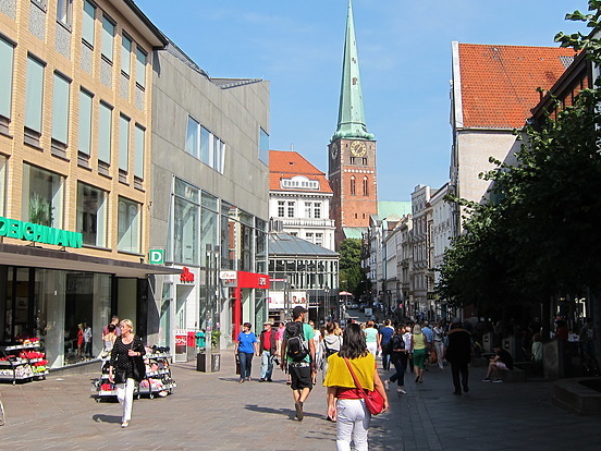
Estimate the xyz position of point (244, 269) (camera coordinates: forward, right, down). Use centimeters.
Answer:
(4498, -322, 253)

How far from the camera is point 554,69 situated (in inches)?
2422

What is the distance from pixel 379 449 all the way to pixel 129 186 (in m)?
19.7

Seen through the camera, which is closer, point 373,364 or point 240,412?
point 373,364

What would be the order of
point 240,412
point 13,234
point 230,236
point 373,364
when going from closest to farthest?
1. point 373,364
2. point 240,412
3. point 13,234
4. point 230,236

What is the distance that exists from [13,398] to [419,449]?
9985 millimetres

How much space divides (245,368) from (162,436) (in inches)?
389

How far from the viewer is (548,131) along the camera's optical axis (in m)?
17.5

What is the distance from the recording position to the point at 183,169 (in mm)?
33806

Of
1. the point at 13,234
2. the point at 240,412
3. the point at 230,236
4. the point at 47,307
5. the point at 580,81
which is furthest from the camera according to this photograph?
the point at 230,236

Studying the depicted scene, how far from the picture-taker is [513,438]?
10842 millimetres

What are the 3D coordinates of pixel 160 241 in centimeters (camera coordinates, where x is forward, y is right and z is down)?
(3095, -552, 62)

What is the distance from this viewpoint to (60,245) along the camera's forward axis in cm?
2174

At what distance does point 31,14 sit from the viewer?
2101cm

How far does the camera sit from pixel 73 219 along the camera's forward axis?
77.7 ft

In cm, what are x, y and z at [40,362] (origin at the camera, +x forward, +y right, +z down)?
(2094, -691, 364)

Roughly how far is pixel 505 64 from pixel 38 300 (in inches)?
1912

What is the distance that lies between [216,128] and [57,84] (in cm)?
1658

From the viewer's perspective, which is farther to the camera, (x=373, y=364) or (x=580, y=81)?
(x=580, y=81)

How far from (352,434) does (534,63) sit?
58580mm

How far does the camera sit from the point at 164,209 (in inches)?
1239

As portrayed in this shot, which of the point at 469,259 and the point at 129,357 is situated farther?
the point at 469,259

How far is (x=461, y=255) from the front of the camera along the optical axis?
3495 centimetres
